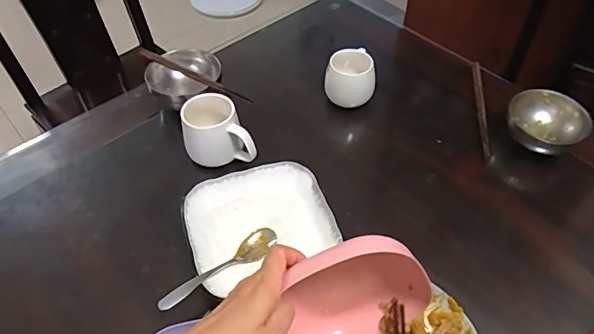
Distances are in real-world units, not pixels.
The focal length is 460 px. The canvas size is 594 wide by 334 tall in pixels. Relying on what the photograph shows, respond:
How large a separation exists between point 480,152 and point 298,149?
0.320 m

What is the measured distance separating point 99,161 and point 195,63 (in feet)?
0.802

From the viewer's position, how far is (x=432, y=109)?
830 mm

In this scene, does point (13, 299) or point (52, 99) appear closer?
point (13, 299)

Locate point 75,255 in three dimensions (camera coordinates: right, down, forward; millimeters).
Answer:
(-312, 125, 658)

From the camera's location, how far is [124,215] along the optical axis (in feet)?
2.301

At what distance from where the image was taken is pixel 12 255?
651 mm

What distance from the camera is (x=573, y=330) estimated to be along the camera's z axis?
56.2 centimetres

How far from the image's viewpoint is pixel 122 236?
2.208 feet

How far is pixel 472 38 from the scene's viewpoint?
1.621 metres

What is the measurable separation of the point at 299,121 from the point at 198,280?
1.198ft

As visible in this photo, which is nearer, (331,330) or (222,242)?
(331,330)

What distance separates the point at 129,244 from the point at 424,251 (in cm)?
41.4

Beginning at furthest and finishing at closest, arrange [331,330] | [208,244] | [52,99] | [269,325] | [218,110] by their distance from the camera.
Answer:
1. [52,99]
2. [218,110]
3. [208,244]
4. [331,330]
5. [269,325]

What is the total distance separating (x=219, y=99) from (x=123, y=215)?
22.8 cm

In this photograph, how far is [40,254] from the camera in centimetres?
65.6

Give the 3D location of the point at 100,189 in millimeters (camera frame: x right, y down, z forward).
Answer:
(-306, 36, 729)

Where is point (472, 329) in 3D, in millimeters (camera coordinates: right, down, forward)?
(201, 186, 520)

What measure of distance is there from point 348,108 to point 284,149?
0.142m

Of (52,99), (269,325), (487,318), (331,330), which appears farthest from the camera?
(52,99)

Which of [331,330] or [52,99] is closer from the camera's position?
[331,330]

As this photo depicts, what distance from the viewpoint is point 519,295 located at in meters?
0.595

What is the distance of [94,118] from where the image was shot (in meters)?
0.827
